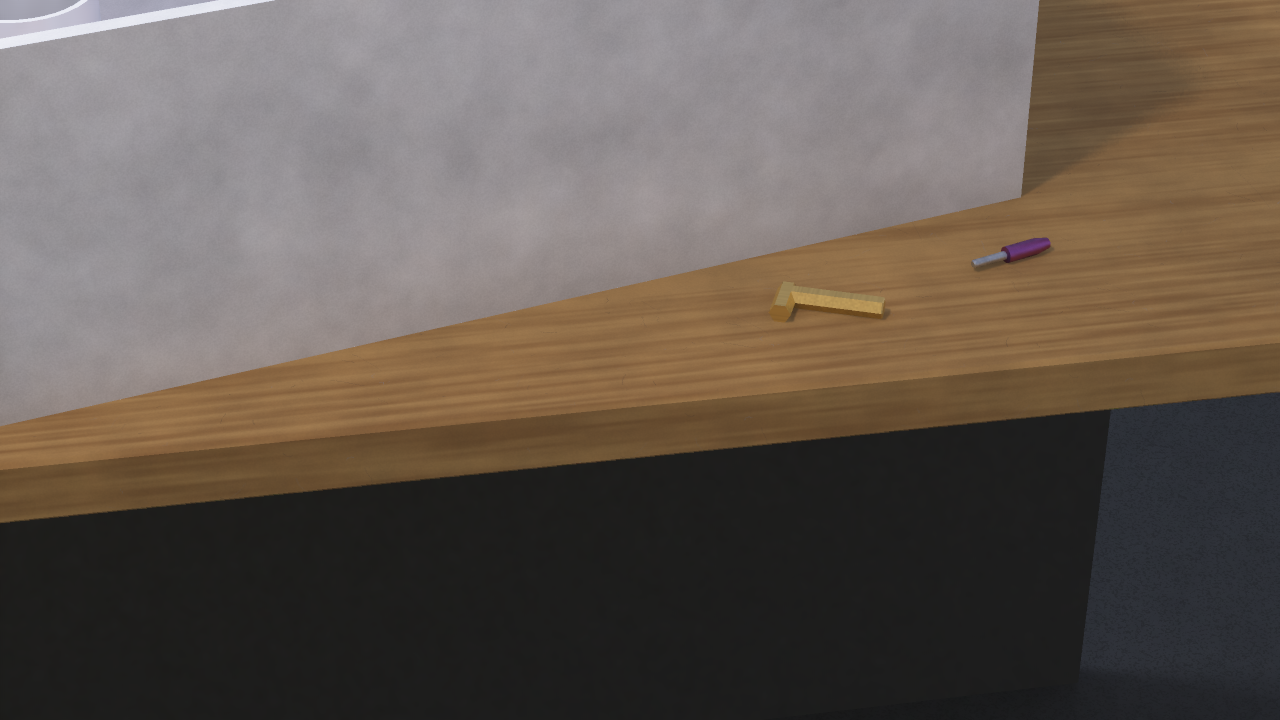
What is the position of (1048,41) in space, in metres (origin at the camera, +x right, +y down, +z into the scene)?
(0.215, -0.167, 1.425)

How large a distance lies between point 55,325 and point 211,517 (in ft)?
2.855

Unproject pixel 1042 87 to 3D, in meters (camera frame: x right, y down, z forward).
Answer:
(0.205, -0.139, 1.381)

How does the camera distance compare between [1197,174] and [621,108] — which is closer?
[621,108]

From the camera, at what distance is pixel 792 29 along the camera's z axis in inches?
46.63

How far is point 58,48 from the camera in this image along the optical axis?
41.30 inches

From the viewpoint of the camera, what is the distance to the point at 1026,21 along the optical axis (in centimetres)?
123.4

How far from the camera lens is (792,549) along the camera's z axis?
208.3 cm

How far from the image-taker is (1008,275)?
122.8 cm

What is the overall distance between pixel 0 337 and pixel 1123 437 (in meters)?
1.571

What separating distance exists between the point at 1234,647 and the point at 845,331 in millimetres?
1163

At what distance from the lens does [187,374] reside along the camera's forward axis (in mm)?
1150

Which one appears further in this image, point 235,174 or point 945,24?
point 945,24

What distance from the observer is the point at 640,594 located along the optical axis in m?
2.080

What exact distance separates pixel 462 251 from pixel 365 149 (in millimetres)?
72

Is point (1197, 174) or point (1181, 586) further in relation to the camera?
point (1181, 586)

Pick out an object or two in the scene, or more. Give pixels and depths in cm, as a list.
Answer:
- hex key (823, 302): 119.8 cm

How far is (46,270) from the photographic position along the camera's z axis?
109.7 cm
